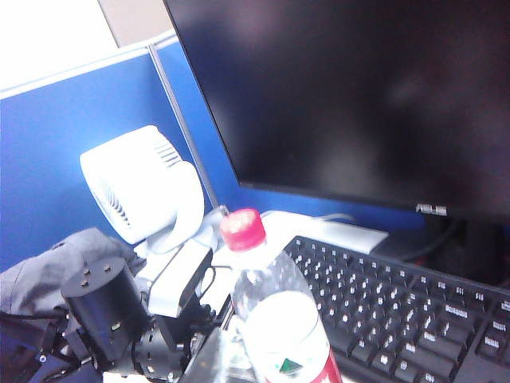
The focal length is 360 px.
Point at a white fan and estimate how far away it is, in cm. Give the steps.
Location: (147, 187)
Edge pixels: (121, 136), (176, 245)
Size in pixels = √((176 − 121)² + (245 − 136)²) = 122 px
Actual size ≈ 24.4 cm
Depth = focal length × actual size / size in pixels = 360 × 24.4 / 122 = 72.0 cm
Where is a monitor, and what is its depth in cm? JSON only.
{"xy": [430, 207], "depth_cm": 35.9}
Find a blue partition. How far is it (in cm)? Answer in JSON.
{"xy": [72, 144], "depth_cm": 76.3}
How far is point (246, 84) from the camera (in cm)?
45.2
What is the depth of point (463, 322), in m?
0.363
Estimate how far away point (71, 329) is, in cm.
34.2
